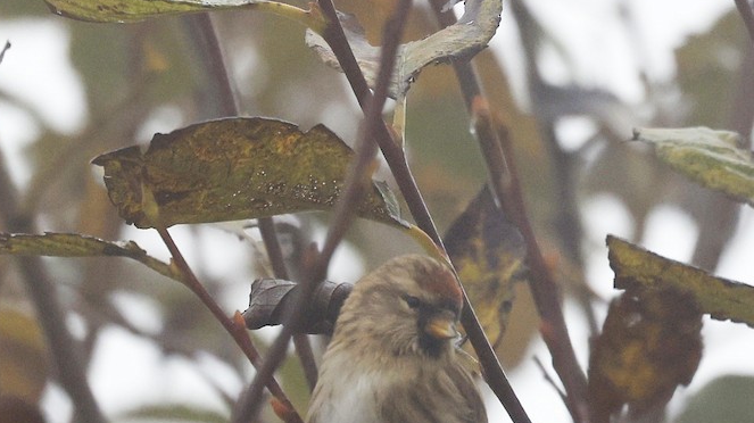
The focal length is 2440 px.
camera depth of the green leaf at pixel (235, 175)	676 mm
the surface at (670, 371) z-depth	617 mm
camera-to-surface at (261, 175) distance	677 mm
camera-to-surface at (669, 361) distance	618 mm
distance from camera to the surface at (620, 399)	610 mm
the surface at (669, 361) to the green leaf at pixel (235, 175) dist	135 mm
